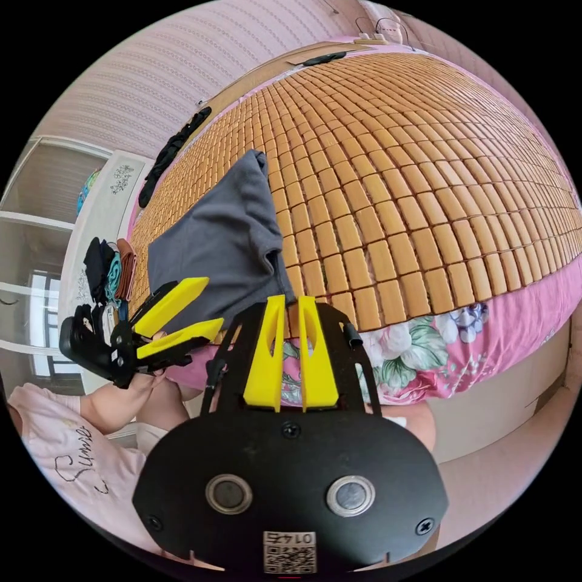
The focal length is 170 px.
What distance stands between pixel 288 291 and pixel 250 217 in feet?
0.400

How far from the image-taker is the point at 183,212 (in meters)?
0.387

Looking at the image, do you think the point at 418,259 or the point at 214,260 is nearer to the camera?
the point at 418,259

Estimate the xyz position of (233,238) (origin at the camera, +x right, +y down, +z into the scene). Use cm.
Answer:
(-8.9, -8.8, 24.1)

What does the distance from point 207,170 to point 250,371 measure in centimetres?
51.6

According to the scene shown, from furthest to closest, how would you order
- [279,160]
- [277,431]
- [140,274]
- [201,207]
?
[140,274] > [201,207] > [279,160] > [277,431]

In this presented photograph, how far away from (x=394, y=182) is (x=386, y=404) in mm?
241

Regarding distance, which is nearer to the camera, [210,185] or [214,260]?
[214,260]

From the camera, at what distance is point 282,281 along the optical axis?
0.625 ft

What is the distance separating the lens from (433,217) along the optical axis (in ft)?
0.399

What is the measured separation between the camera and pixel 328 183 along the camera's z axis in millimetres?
180

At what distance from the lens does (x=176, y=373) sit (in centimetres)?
34.3

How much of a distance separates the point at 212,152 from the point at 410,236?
0.549 m

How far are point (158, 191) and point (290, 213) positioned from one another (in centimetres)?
92.3

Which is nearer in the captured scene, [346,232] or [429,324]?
[429,324]

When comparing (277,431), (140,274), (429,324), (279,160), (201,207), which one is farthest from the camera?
(140,274)

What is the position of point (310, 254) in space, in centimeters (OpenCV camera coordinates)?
(2.0, -4.7, 18.6)

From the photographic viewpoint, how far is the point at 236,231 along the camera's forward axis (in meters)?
0.240

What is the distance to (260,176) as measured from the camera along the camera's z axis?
0.681 feet

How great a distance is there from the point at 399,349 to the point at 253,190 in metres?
0.263

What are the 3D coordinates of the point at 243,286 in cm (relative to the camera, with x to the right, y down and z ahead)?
(-6.4, -1.3, 21.8)

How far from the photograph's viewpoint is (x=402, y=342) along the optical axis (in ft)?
0.442

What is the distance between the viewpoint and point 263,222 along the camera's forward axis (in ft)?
0.676
